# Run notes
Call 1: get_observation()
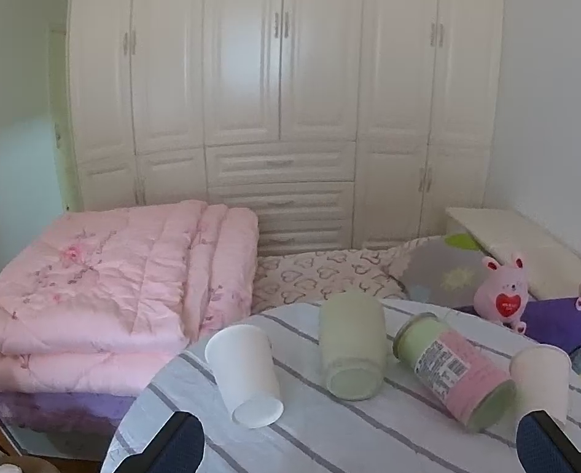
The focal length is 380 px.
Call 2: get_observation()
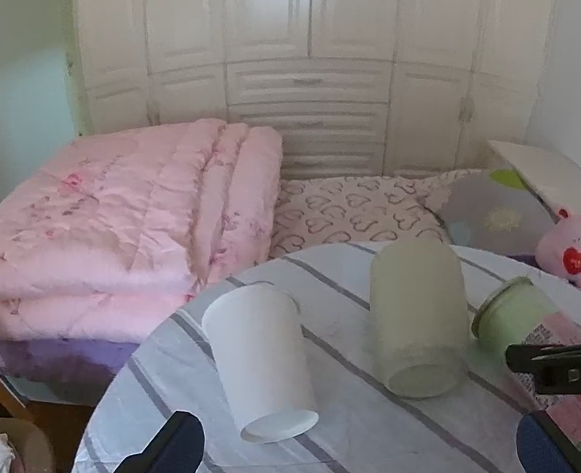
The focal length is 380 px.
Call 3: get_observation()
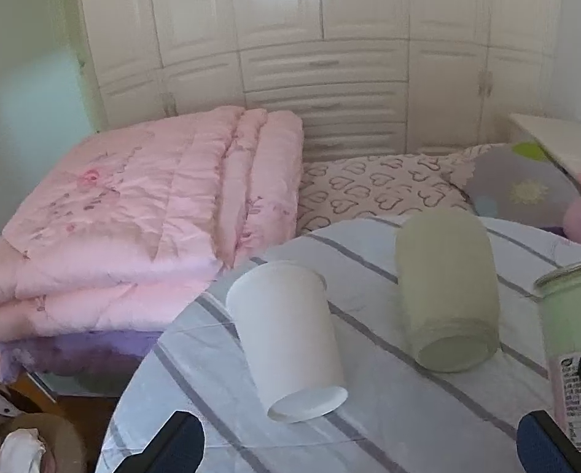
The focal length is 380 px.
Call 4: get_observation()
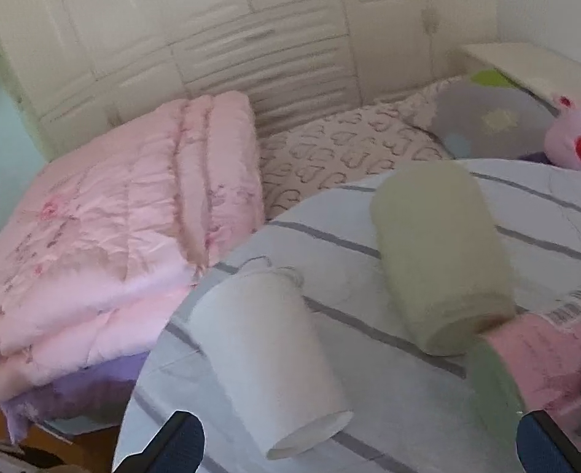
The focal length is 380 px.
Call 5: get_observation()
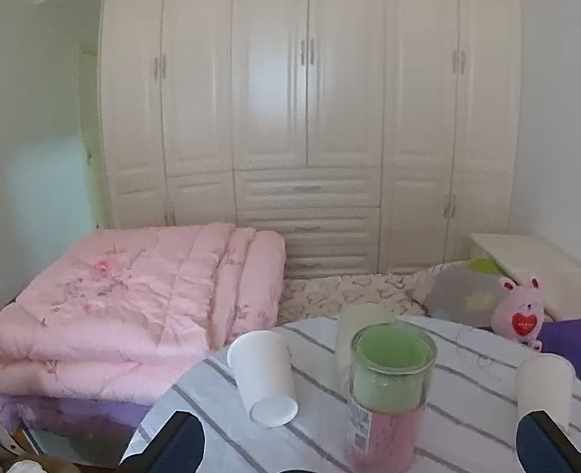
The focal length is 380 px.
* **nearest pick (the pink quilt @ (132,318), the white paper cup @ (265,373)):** The white paper cup.
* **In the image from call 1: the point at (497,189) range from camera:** 187 centimeters.
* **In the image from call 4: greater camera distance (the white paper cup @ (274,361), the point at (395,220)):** The point at (395,220).
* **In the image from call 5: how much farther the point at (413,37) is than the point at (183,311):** 78 centimeters.
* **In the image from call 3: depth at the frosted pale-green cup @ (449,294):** 22 centimeters.
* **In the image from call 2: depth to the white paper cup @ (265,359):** 22 centimeters.
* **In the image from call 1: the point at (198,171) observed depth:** 196 centimeters.
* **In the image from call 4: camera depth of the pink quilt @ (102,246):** 74 centimeters.
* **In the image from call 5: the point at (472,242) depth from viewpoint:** 163 centimeters.
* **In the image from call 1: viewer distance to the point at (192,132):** 190 centimeters.
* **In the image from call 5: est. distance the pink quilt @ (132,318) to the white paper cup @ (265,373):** 66 centimeters.
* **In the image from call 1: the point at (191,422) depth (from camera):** 10 centimeters.
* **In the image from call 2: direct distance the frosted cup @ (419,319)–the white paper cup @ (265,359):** 10 centimeters.
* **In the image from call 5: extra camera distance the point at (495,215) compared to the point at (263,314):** 90 centimeters.
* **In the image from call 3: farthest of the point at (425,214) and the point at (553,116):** The point at (553,116).
